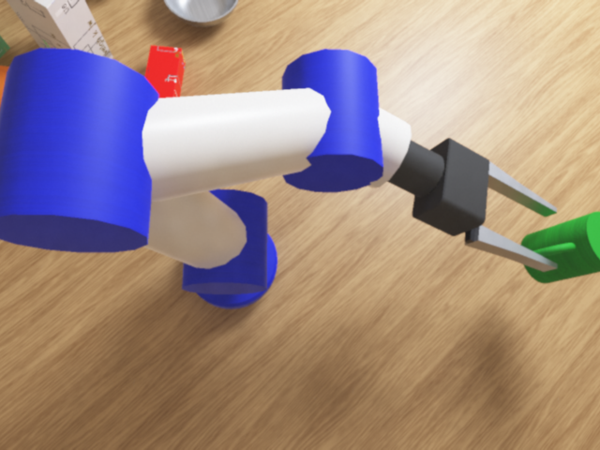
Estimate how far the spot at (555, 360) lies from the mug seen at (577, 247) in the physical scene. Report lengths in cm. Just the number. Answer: 24
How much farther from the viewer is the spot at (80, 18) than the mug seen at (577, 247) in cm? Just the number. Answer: 12
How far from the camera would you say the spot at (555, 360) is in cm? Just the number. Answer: 67
